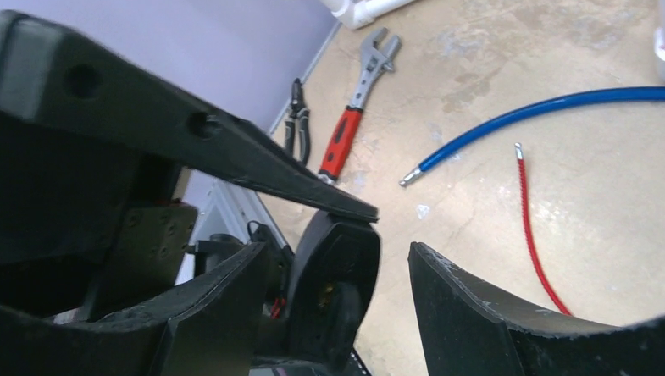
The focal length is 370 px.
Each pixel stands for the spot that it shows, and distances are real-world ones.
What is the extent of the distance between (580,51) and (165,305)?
0.415 m

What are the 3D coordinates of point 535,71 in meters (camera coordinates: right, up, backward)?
(0.210, 0.120, -0.372)

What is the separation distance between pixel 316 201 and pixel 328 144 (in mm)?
408

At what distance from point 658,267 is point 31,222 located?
37.4 centimetres

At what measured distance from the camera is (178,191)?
0.525 feet

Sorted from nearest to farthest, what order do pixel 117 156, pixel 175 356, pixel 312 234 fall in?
pixel 175 356 → pixel 117 156 → pixel 312 234

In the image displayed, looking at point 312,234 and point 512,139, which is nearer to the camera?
point 312,234

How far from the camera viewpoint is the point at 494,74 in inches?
15.85

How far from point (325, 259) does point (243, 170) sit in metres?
0.044

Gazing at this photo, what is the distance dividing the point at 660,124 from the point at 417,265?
0.302 metres

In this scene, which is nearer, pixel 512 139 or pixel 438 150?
pixel 512 139

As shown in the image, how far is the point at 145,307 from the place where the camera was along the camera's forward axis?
0.079 metres

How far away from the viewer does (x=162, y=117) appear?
0.102 m

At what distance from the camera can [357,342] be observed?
439mm

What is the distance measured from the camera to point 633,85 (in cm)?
31.0

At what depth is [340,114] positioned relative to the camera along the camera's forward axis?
0.558 metres

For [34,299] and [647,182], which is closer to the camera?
[34,299]

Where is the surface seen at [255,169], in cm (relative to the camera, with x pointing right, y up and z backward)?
(-2.5, 0.6, -12.2)

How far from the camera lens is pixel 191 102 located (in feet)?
0.356

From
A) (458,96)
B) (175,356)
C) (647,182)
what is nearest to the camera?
(175,356)

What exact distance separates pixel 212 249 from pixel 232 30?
36.3cm

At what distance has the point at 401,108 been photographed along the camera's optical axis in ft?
1.577

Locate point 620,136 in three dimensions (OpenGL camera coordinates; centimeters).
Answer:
(24.9, 4.4, -30.8)
